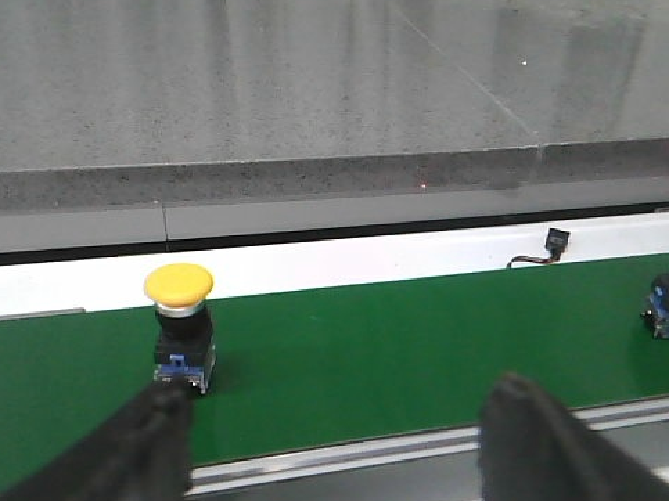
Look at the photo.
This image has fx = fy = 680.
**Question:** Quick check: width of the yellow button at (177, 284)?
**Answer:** 3.7 centimetres

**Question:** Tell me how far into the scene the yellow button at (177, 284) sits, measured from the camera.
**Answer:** 38.4 centimetres

